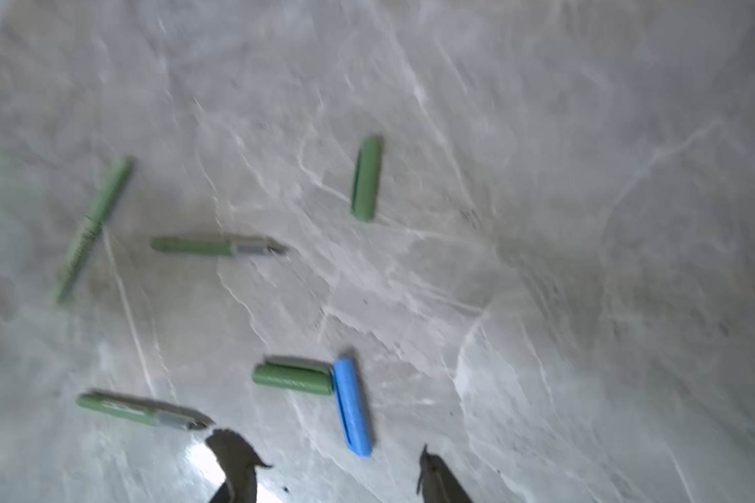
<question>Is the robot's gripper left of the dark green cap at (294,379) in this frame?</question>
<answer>Nope.</answer>
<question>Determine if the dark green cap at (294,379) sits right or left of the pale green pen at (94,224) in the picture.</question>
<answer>Right.</answer>
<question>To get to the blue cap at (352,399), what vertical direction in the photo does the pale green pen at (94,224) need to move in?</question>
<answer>Down.</answer>
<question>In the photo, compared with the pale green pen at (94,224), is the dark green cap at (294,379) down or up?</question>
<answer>Down.</answer>
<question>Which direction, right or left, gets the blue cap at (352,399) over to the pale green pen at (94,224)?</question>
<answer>Left.</answer>
